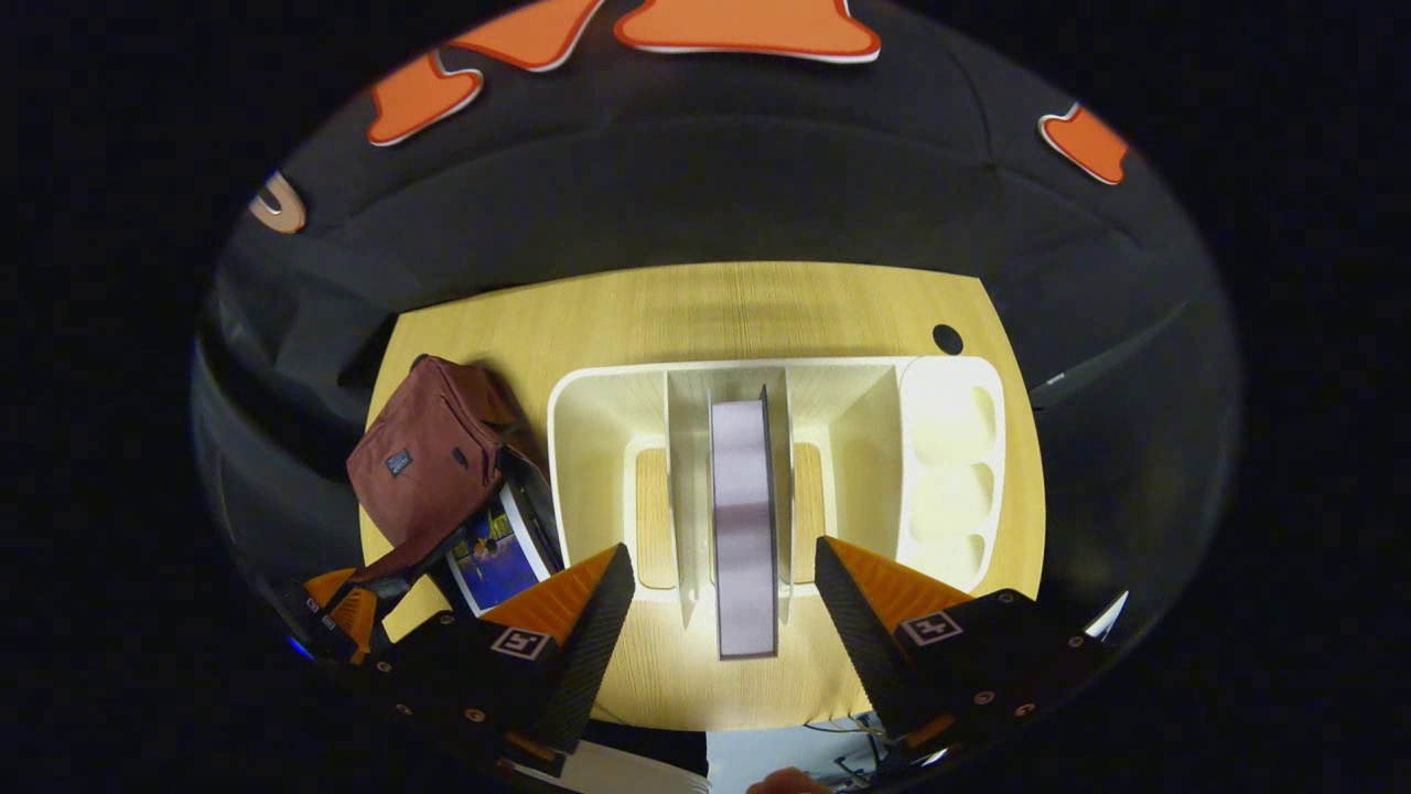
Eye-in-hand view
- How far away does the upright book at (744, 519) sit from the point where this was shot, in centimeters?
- Depth: 15.5 cm.
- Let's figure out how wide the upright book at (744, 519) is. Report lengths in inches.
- 1.1 in, roughly.
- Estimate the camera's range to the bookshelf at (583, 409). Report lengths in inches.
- About 10.7 in.
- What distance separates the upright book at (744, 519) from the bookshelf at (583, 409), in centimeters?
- That's roughly 17.4 cm.
